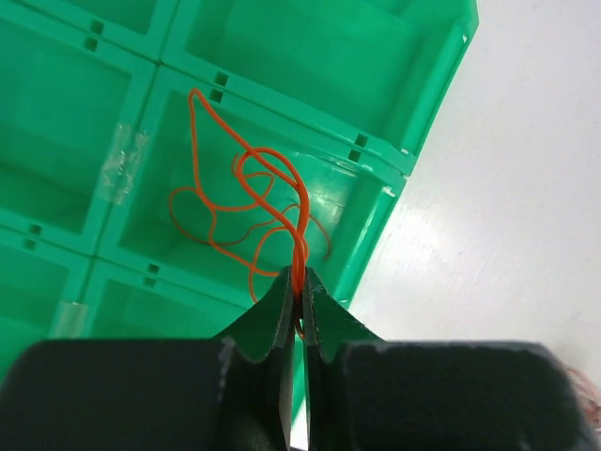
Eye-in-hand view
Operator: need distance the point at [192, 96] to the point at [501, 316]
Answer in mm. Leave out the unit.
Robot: 326
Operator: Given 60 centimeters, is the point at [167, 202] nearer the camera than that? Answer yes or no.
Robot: Yes
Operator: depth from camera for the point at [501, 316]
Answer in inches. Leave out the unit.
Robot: 14
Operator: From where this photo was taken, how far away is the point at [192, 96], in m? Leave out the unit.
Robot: 0.21
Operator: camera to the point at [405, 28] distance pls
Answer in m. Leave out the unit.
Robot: 0.28
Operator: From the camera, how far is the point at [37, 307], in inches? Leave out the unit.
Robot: 12
